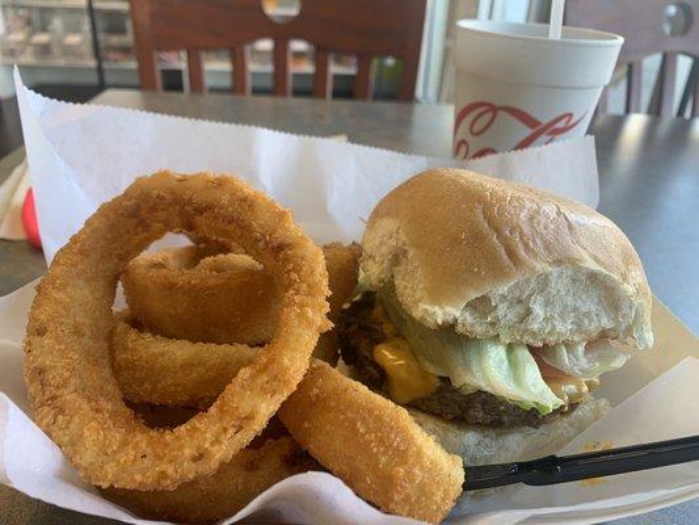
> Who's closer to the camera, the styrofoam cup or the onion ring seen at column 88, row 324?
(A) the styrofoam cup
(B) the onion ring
(B)
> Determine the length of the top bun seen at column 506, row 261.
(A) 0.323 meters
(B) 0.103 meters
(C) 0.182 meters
(B)
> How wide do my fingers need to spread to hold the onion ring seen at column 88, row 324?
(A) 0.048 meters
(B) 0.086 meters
(B)
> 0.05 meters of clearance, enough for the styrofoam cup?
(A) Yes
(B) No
(B)
